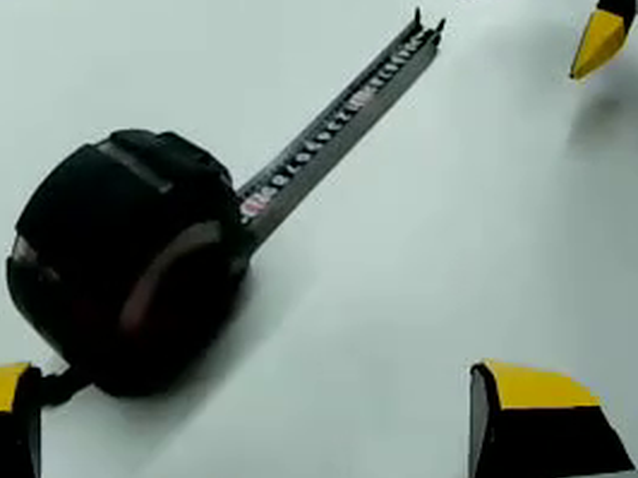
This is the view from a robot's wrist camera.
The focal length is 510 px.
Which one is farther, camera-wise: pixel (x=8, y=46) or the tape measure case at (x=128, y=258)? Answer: Pixel (x=8, y=46) is the farther one.
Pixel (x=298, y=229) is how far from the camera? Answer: It's roughly 24.5 cm from the lens.
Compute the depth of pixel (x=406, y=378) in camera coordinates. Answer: It's about 20.8 cm away.
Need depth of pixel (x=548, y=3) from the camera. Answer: Somewhere near 43.8 cm.
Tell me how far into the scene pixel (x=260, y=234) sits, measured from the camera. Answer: It's 23.4 cm away.
